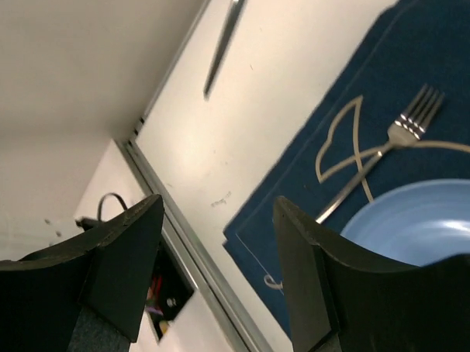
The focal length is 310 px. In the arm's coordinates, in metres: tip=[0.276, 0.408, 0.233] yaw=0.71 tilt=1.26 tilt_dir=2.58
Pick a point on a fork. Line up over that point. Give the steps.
Fork: at (405, 131)
Going straight down, the gripper lands at: (357, 224)
Error right in the picture ≈ 0.047 m
Error up in the picture ≈ 0.086 m
Picture right, in the arm's axes = (cos(yaw), sin(yaw)) = (cos(0.71), sin(0.71)) = (0.758, 0.652)
Picture up, in the arm's axes = (-sin(yaw), cos(yaw)) = (-0.652, 0.758)
Move = error right * picture right + error up * picture up = 0.047 * (0.758, 0.652) + 0.086 * (-0.652, 0.758) = (-0.020, 0.096) m
New position = tip + move = (0.276, 0.408) + (-0.020, 0.096) = (0.256, 0.504) m
Length of the move = sqrt((-0.020)^2 + 0.096^2) = 0.098 m
Lined up before the move (within 0.02 m)? 0.098 >= 0.02, so no
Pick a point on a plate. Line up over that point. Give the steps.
Plate: at (416, 224)
Going straight down, the gripper lands at: (357, 224)
Error right in the picture ≈ 0.044 m
Error up in the picture ≈ -0.001 m
Picture right, in the arm's axes = (cos(yaw), sin(yaw)) = (cos(0.71), sin(0.71)) = (0.758, 0.652)
Picture up, in the arm's axes = (-sin(yaw), cos(yaw)) = (-0.652, 0.758)
Move = error right * picture right + error up * picture up = 0.044 * (0.758, 0.652) + (-0.001) * (-0.652, 0.758) = (0.034, 0.028) m
New position = tip + move = (0.276, 0.408) + (0.034, 0.028) = (0.310, 0.436) m
Length of the move = sqrt(0.034^2 + 0.028^2) = 0.044 m
Lined up before the move (within 0.02 m)? 0.044 >= 0.02, so no
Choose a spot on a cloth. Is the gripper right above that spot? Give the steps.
Cloth: at (416, 45)
Going straight down, the gripper lands at: (357, 224)
Error right in the picture ≈ 0.069 m
Error up in the picture ≈ 0.168 m
Picture right, in the arm's axes = (cos(yaw), sin(yaw)) = (cos(0.71), sin(0.71)) = (0.758, 0.652)
Picture up, in the arm's axes = (-sin(yaw), cos(yaw)) = (-0.652, 0.758)
Move = error right * picture right + error up * picture up = 0.069 * (0.758, 0.652) + 0.168 * (-0.652, 0.758) = (-0.057, 0.172) m
New position = tip + move = (0.276, 0.408) + (-0.057, 0.172) = (0.219, 0.580) m
Length of the move = sqrt((-0.057)^2 + 0.172^2) = 0.181 m
Lined up (within 0.02 m)? 0.181 >= 0.02, so no
